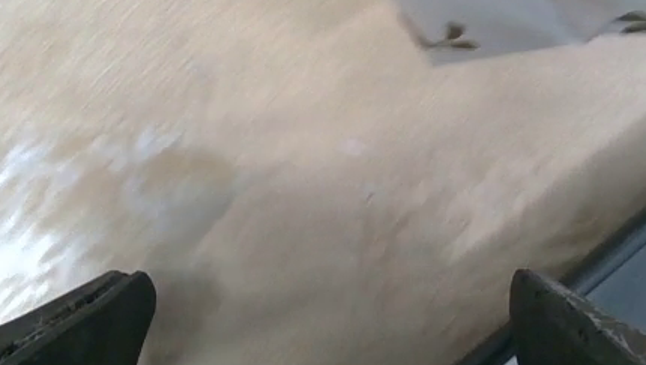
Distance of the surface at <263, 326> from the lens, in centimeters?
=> 16.5
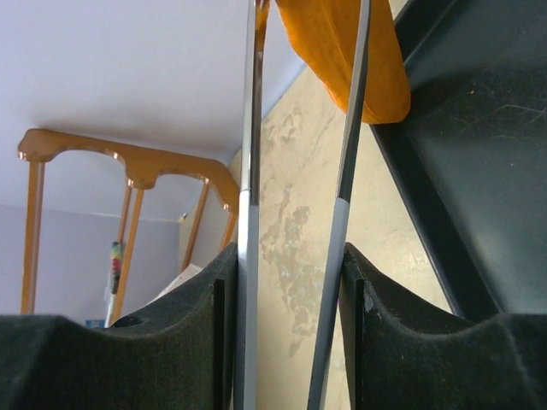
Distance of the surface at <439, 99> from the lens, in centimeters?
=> 27.1
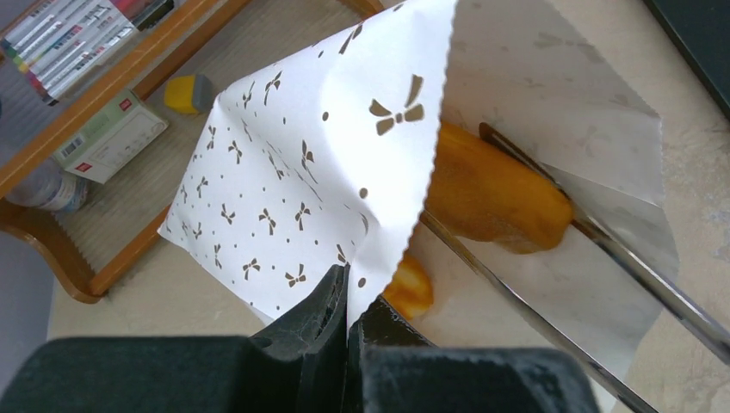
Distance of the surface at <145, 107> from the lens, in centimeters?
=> 42.3
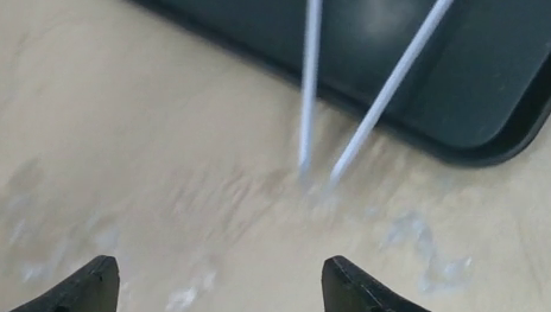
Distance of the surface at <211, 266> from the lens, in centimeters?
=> 35.4
